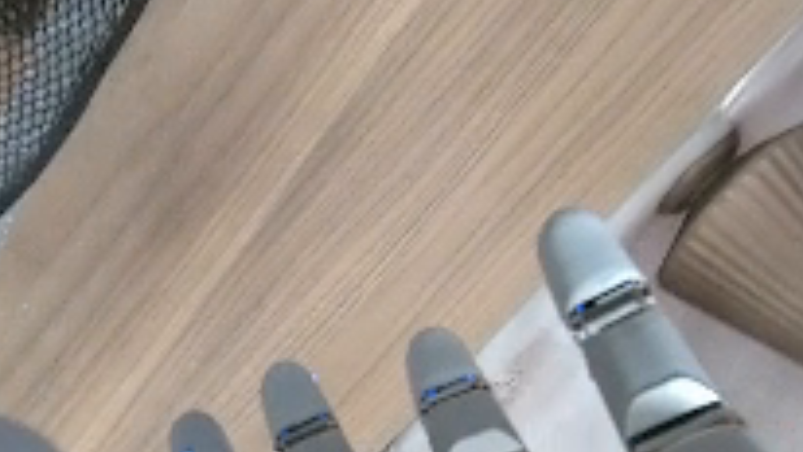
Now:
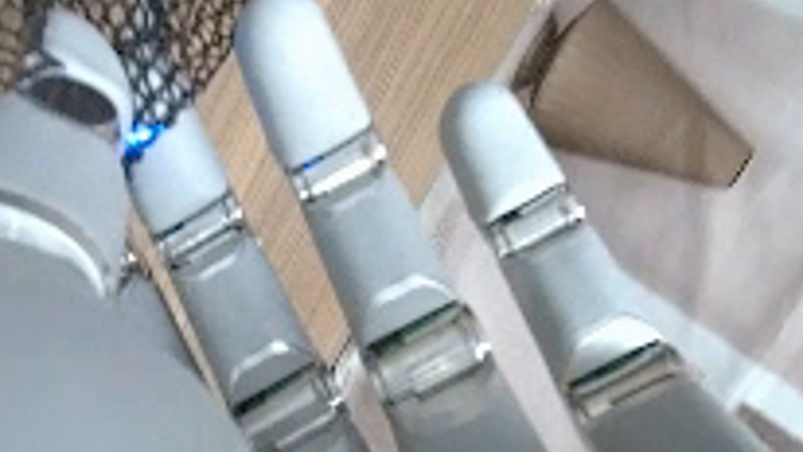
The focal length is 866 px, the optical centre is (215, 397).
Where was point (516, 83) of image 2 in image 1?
[665, 205]
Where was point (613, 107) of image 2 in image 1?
[796, 273]
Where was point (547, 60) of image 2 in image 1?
[716, 185]
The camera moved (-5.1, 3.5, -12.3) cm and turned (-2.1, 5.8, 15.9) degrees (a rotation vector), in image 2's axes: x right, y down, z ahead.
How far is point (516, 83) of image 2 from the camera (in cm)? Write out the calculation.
In image 1: (665, 205)
Lens distortion: small, but non-square pixels can throw off triangulation
Depth by eye: about 51.4 cm
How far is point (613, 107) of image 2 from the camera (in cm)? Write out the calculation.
In image 1: (796, 273)
Lens distortion: small, but non-square pixels can throw off triangulation
Depth by eye: about 47.2 cm
